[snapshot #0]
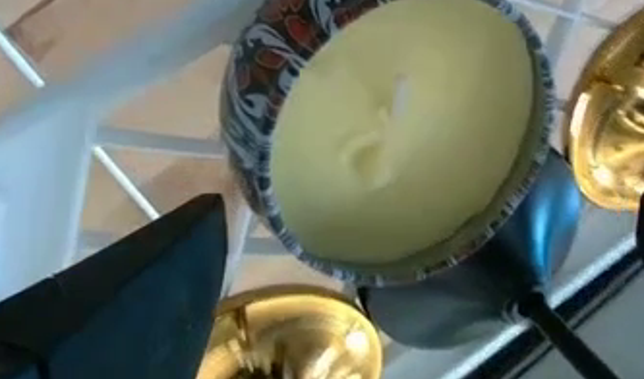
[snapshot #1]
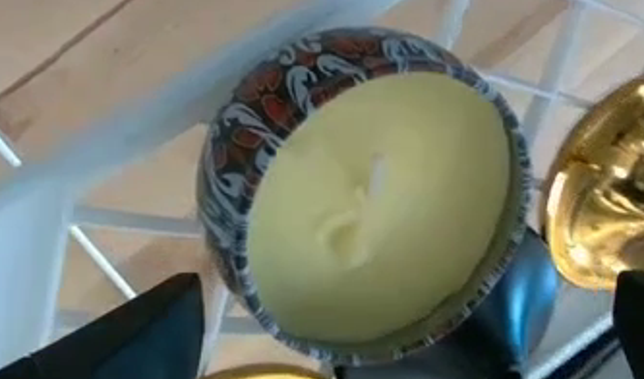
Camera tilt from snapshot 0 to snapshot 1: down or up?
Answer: up
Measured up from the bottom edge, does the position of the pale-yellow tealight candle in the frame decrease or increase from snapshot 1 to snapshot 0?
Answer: increase
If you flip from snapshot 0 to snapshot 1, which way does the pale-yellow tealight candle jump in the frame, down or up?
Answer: down
